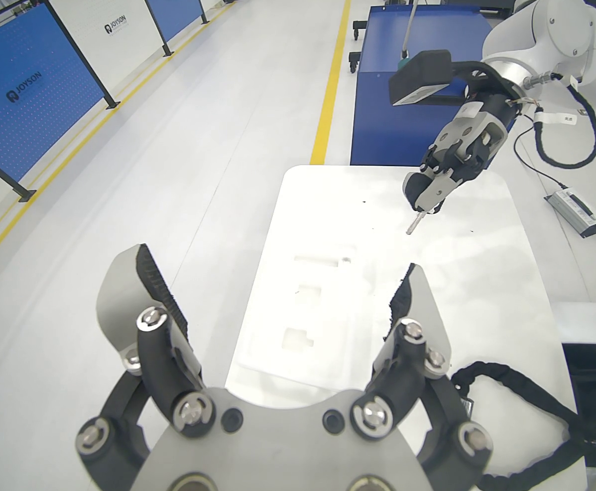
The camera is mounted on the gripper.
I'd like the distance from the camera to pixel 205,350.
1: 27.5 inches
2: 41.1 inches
2
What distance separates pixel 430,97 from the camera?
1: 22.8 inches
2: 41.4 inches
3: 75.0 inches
1
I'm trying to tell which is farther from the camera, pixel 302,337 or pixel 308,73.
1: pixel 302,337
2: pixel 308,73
2
